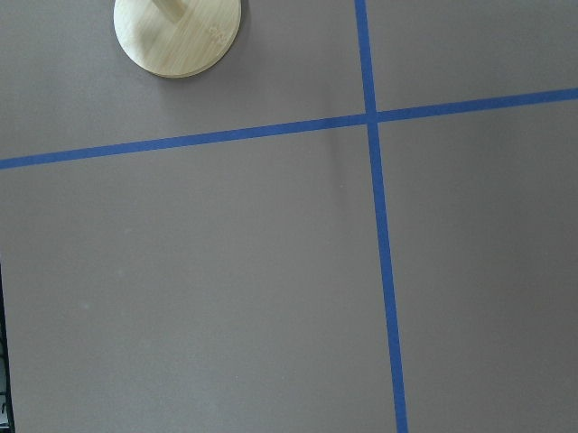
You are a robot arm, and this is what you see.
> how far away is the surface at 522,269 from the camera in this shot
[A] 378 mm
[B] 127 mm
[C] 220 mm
A
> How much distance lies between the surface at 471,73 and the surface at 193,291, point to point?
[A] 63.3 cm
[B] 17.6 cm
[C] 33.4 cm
C
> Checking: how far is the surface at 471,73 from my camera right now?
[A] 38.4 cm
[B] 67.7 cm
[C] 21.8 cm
A
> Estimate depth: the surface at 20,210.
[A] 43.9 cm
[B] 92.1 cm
A
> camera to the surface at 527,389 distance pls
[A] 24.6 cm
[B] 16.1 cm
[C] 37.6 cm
C
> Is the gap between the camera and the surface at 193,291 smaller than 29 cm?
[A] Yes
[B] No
B
